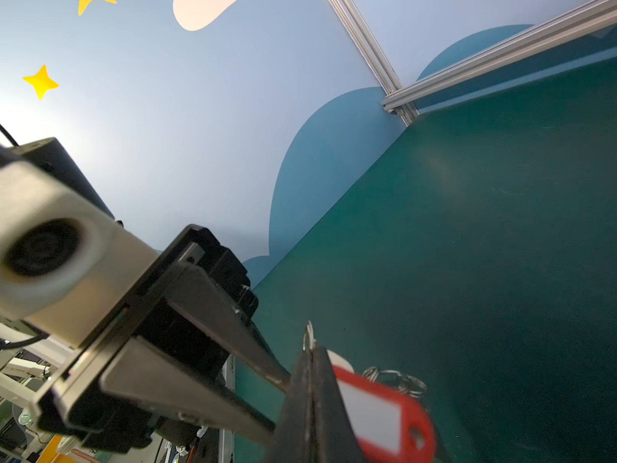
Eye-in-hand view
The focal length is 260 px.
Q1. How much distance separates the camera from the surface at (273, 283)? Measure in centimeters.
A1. 62.5 centimeters

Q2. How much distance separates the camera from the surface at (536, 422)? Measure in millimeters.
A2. 180 millimeters

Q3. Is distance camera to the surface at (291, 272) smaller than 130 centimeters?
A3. Yes

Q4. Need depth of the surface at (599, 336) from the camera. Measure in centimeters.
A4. 18.4 centimeters

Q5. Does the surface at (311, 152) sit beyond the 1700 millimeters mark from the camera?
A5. No

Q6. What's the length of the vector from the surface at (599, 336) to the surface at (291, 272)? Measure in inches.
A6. 19.0 inches

